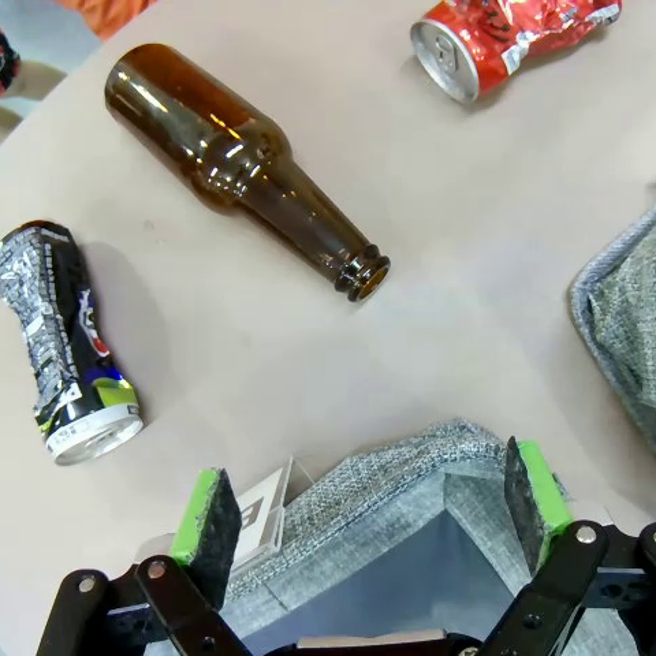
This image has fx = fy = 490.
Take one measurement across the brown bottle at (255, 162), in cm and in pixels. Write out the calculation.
Physical size ≈ 4.7 cm
Edge pixels: (224, 206), (280, 129)
Size in pixels = sqrt((280 - 224)^2 + (206 - 129)^2) = 95 px
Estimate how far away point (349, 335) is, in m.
0.249
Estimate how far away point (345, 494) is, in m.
0.190
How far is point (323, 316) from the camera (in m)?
0.251
